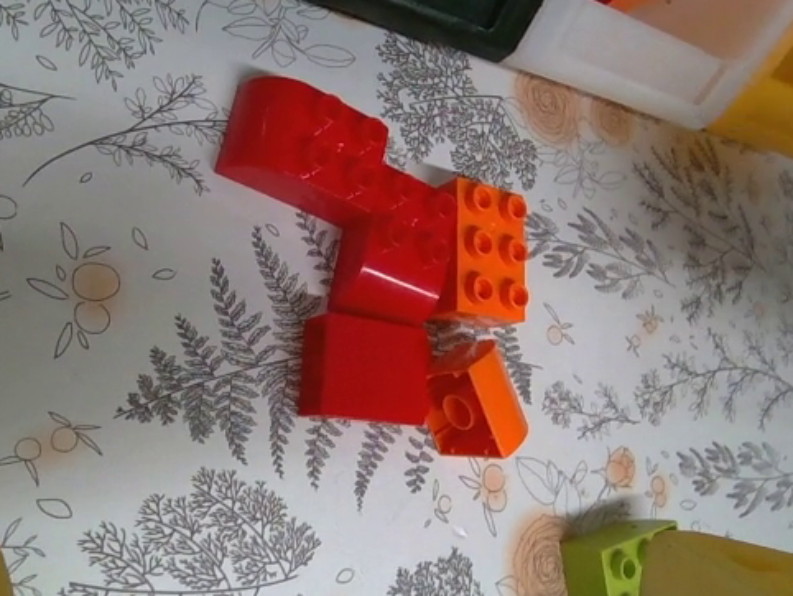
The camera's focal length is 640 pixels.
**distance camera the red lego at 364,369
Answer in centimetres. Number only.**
20

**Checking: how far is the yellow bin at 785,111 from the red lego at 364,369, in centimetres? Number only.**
25

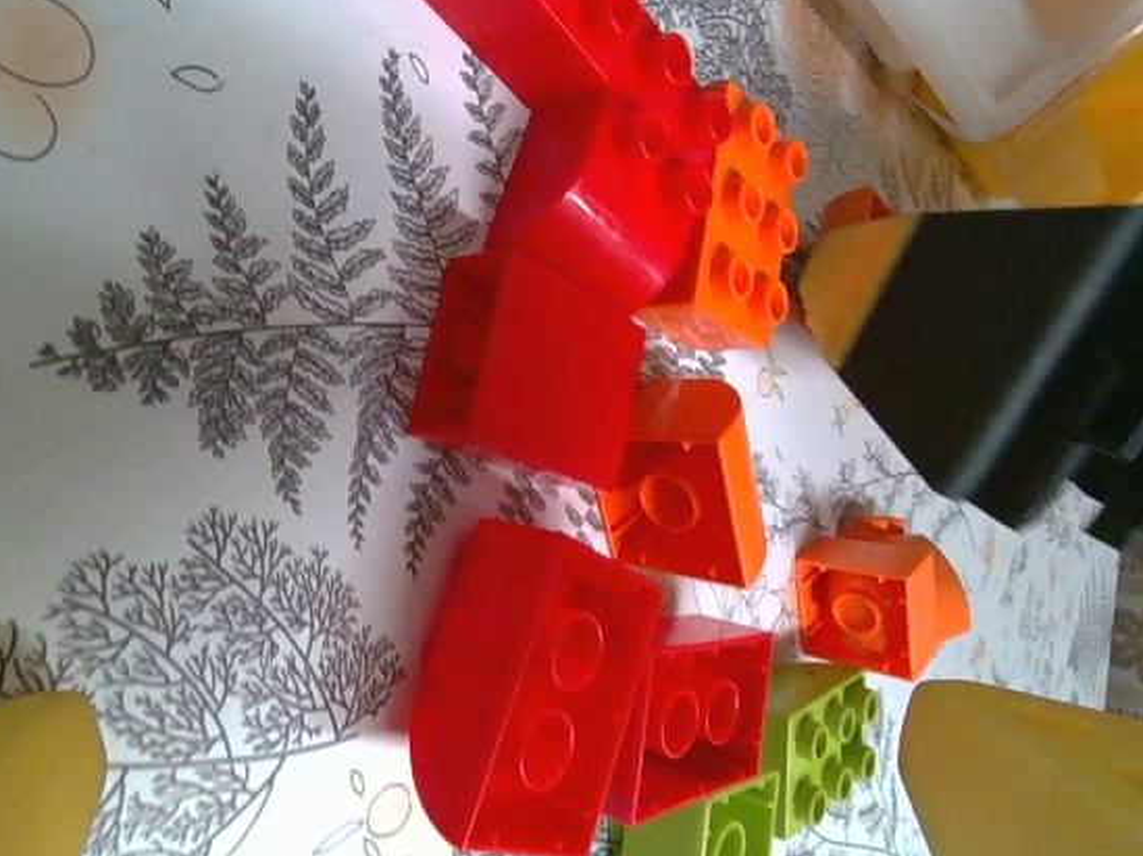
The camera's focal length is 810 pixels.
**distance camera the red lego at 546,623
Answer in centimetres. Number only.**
13

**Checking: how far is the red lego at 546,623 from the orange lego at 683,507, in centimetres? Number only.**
4

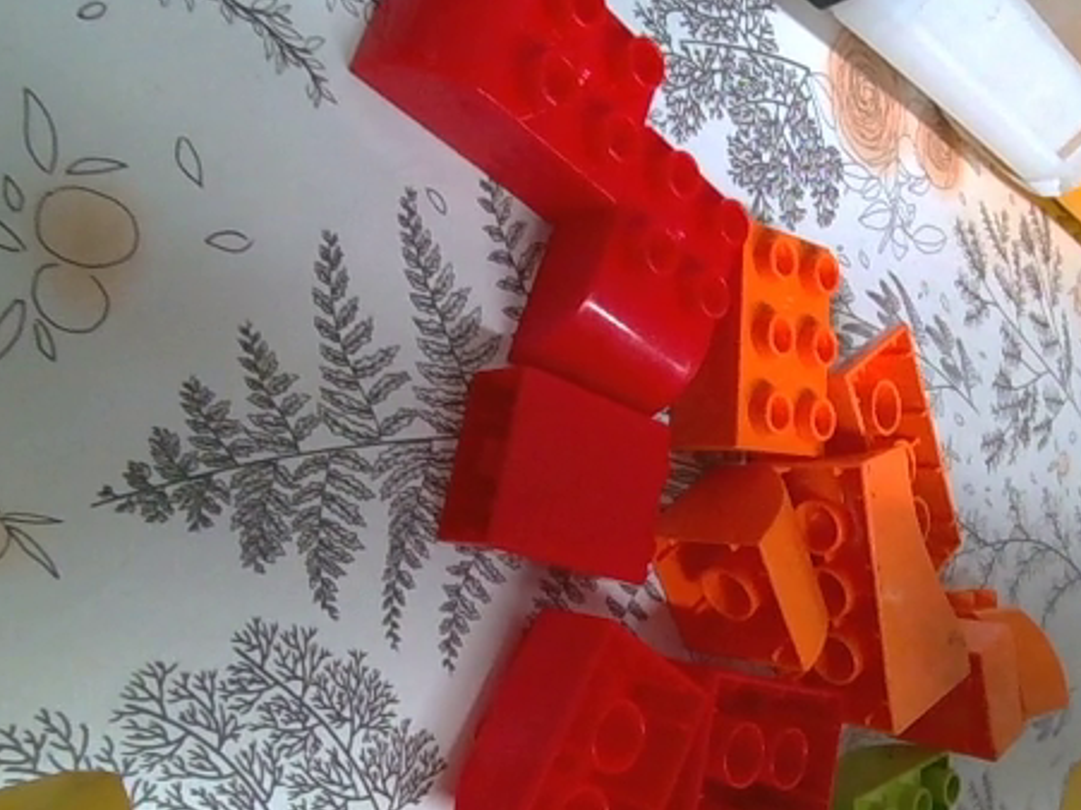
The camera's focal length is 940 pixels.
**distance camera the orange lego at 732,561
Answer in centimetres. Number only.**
19

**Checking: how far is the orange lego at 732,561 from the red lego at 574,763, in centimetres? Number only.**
5

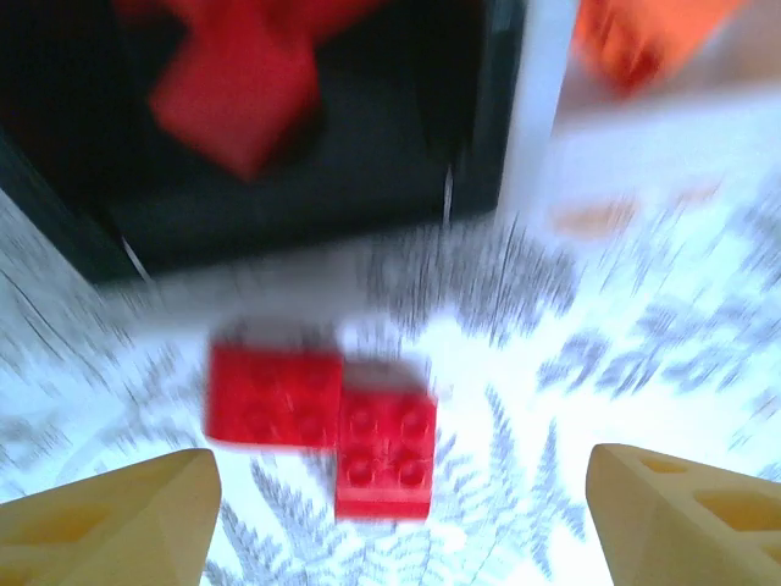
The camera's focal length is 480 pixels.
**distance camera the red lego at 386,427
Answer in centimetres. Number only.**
15

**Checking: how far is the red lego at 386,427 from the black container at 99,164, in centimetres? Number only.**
11

